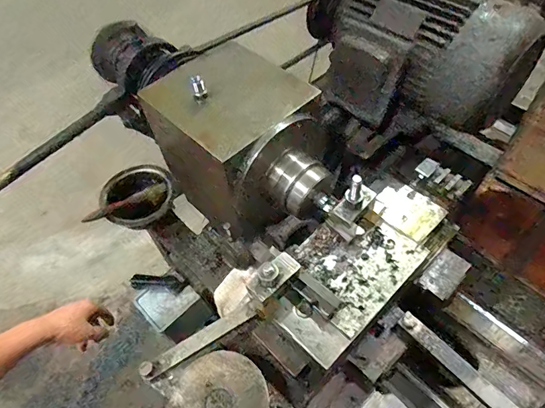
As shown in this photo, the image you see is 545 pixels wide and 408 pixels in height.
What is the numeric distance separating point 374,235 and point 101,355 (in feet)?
4.042

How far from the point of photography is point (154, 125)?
0.657 metres

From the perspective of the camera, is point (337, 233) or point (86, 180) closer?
point (337, 233)

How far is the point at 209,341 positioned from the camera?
16.63 inches

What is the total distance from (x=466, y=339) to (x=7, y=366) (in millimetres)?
556

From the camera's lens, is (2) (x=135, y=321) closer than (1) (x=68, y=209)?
Yes

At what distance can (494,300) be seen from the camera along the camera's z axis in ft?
1.995

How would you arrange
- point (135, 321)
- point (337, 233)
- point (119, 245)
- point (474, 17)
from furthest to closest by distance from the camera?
1. point (119, 245)
2. point (135, 321)
3. point (474, 17)
4. point (337, 233)

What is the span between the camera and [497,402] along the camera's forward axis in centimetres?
38.8

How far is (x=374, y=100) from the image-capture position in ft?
2.046

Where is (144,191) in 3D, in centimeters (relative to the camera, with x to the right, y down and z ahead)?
(-23.9, -2.3, 73.3)

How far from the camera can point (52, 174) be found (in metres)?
1.669

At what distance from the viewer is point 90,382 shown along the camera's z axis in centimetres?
124.5

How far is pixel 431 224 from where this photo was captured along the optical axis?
0.507m

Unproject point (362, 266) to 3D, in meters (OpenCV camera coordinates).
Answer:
(0.100, 0.070, 0.434)

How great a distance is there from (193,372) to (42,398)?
3.693 ft

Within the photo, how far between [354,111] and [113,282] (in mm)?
1305

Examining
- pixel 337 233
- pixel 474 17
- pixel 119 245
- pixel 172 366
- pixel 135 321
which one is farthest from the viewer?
pixel 119 245

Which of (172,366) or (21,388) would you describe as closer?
(172,366)

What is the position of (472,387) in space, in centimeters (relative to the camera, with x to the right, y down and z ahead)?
(20.5, 18.8, 40.0)

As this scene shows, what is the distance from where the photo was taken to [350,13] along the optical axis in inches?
24.73

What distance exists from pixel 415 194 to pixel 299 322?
9.79 inches

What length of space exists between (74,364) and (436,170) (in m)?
1.331
